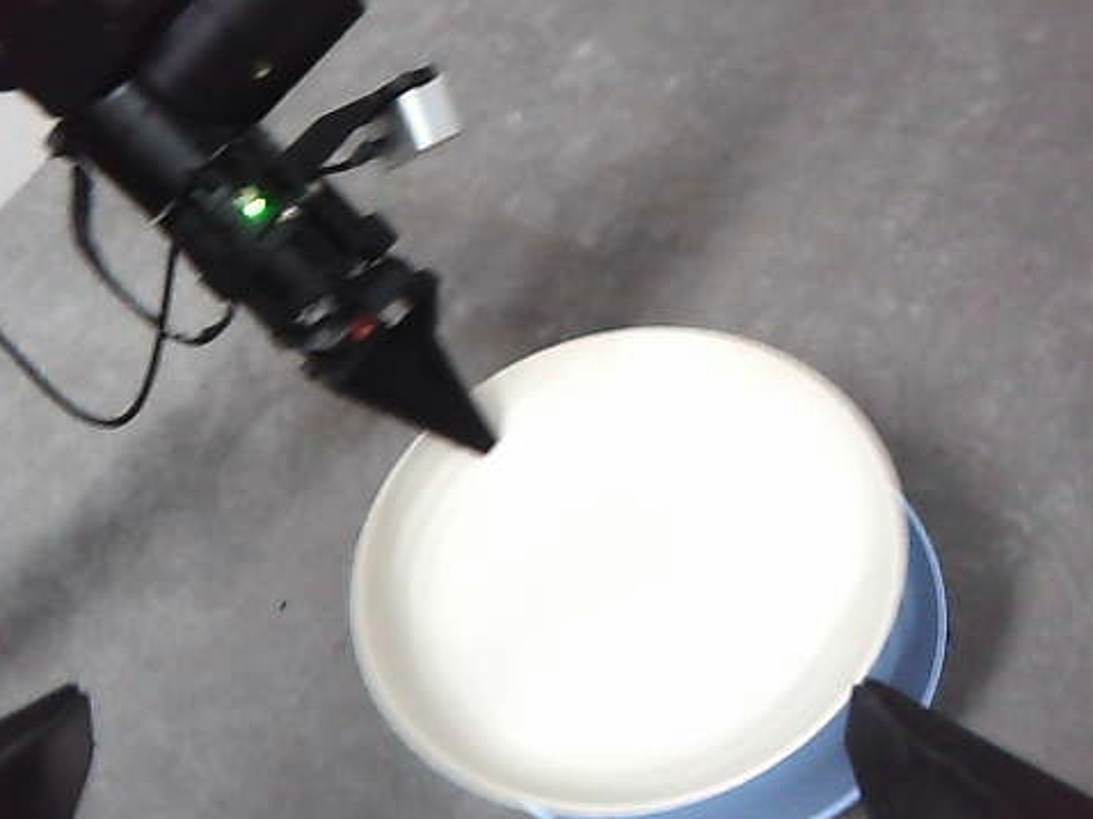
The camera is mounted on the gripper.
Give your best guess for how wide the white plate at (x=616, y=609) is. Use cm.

19.6 centimeters

